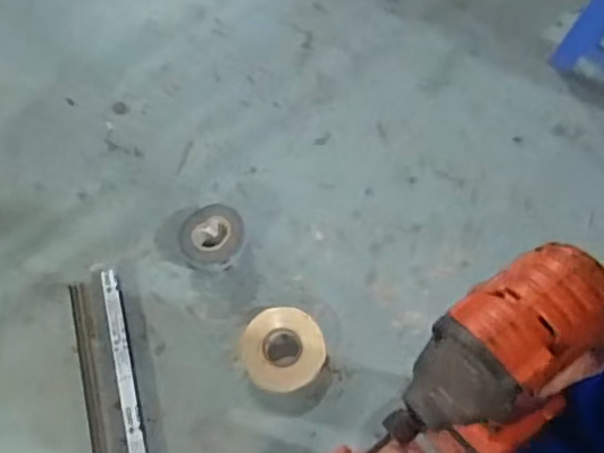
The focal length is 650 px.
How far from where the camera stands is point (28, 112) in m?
1.695

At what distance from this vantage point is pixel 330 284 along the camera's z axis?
58.29 inches

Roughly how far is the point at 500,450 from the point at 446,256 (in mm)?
1001

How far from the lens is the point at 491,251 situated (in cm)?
144.7

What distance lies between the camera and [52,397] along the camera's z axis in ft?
4.754

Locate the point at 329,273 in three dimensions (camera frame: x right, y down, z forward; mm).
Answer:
(61, 107, 1494)

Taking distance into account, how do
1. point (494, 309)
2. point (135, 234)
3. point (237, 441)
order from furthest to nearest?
1. point (135, 234)
2. point (237, 441)
3. point (494, 309)

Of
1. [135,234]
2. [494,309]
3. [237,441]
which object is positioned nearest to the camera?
[494,309]

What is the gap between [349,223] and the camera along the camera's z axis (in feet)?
5.019

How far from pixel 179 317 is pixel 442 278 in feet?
1.934

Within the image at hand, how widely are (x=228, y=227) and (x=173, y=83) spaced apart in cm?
46.4

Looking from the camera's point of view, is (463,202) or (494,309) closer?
(494,309)

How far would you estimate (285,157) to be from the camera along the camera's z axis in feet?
5.210

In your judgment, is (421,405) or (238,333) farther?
(238,333)

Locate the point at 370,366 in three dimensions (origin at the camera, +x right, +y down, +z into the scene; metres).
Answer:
(0.144, 0.298, 1.399)

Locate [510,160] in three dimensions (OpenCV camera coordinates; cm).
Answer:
(46.6, -14.7, 153.3)

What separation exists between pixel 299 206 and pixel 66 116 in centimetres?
67.5

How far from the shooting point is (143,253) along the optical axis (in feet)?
5.057

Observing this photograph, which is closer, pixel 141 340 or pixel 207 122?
pixel 141 340

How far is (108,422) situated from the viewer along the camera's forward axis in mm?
1393

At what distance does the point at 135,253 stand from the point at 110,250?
0.060 meters

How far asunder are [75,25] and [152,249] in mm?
707

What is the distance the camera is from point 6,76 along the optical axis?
171.9 centimetres
